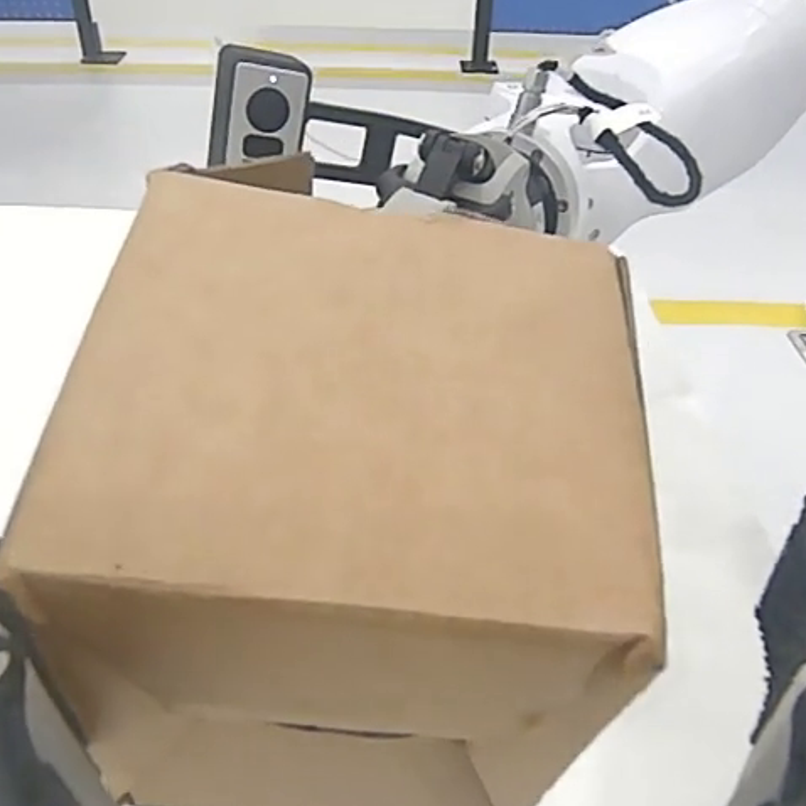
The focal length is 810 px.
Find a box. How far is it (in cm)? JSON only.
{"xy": [356, 499], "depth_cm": 9.2}
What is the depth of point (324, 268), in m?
0.117
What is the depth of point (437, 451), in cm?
9.7
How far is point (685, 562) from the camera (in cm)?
45.9
